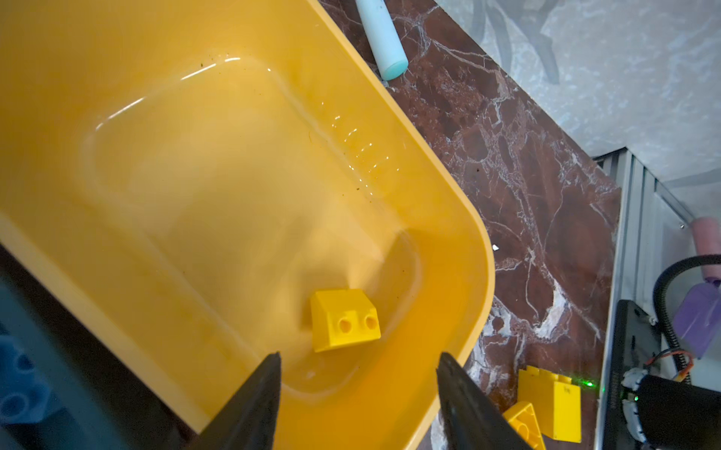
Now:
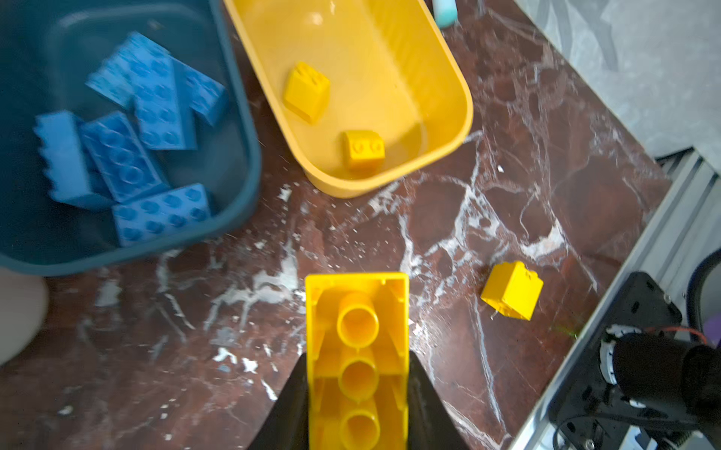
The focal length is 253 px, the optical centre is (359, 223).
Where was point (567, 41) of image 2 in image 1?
[506, 54]
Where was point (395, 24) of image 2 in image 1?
[343, 113]
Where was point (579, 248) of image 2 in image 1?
[578, 300]
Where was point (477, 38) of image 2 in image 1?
[430, 83]
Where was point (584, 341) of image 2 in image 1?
[604, 400]
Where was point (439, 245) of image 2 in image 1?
hidden
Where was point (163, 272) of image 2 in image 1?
out of view
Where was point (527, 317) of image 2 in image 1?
[578, 440]
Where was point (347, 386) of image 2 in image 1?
out of view
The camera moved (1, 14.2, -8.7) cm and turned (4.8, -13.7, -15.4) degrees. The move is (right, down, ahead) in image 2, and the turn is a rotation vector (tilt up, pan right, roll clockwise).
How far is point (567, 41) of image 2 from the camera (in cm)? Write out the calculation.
In image 1: (506, 54)
Lens distortion: small, but non-square pixels can throw off triangulation
Depth by eye ≈ 38.5 cm
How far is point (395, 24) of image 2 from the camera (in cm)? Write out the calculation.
In image 1: (343, 113)
Lens distortion: small, but non-square pixels can throw off triangulation
Depth by eye ≈ 26.2 cm
